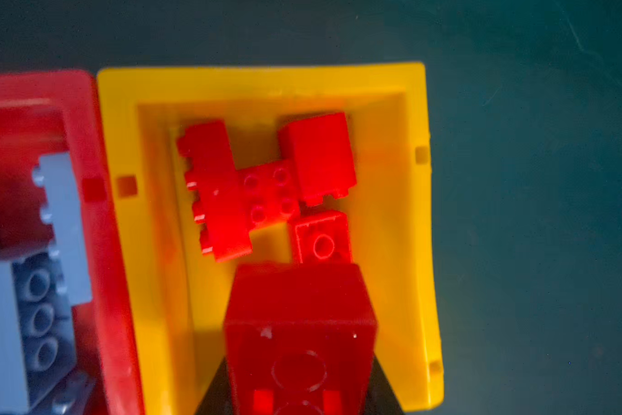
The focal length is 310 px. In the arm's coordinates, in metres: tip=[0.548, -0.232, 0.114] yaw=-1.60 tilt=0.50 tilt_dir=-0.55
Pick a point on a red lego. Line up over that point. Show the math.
Red lego: pixel (318, 232)
Where the gripper would land: (290, 345)
Error right in the image ≈ 0.034 m
Error up in the image ≈ 0.016 m
Image right, in the arm's axes = (cos(yaw), sin(yaw)) = (cos(-1.60), sin(-1.60)) = (-0.029, -1.000)
Image up, in the arm's axes = (-sin(yaw), cos(yaw)) = (1.000, -0.029)
Move = error right * image right + error up * image up = 0.034 * (-0.029, -1.000) + 0.016 * (1.000, -0.029) = (0.015, -0.034) m
Goal = tip + move = (0.548, -0.232) + (0.015, -0.034) = (0.563, -0.266) m
Distance to move = sqrt(0.015^2 + (-0.034)^2) = 0.037 m
Already lined up (within 0.02 m)? 0.037 >= 0.02, so no
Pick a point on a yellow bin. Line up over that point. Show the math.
Yellow bin: pixel (155, 101)
Where the gripper would land: (290, 345)
Error right in the image ≈ -0.041 m
Error up in the image ≈ 0.073 m
Image right, in the arm's axes = (cos(yaw), sin(yaw)) = (cos(-1.60), sin(-1.60)) = (-0.029, -1.000)
Image up, in the arm's axes = (-sin(yaw), cos(yaw)) = (1.000, -0.029)
Move = error right * image right + error up * image up = -0.041 * (-0.029, -1.000) + 0.073 * (1.000, -0.029) = (0.074, 0.039) m
Goal = tip + move = (0.548, -0.232) + (0.074, 0.039) = (0.622, -0.193) m
Distance to move = sqrt(0.074^2 + 0.039^2) = 0.084 m
Already lined up (within 0.02 m)? 0.084 >= 0.02, so no
